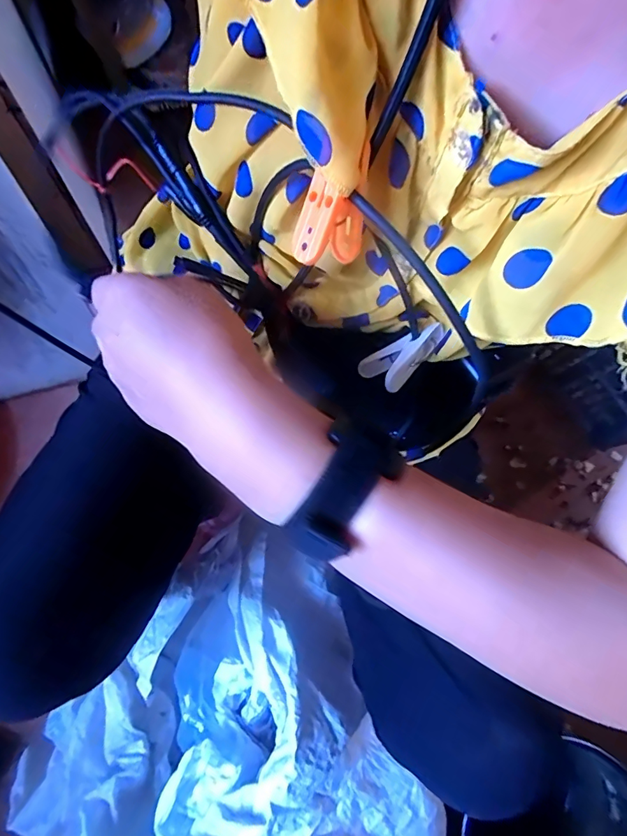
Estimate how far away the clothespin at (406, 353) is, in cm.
27.8
